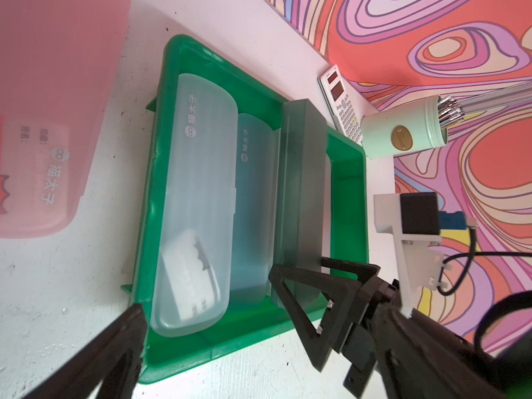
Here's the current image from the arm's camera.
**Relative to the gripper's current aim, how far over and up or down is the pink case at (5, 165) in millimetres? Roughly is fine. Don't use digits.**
one hundred sixty-one millimetres left, twenty-nine millimetres up

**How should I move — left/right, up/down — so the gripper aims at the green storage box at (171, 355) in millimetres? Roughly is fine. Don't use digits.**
sixty-three millimetres left, ninety-four millimetres down

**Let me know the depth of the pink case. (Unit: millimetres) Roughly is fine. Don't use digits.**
one hundred fifty millimetres

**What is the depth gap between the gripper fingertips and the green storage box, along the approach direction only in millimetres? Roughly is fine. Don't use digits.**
thirty-eight millimetres

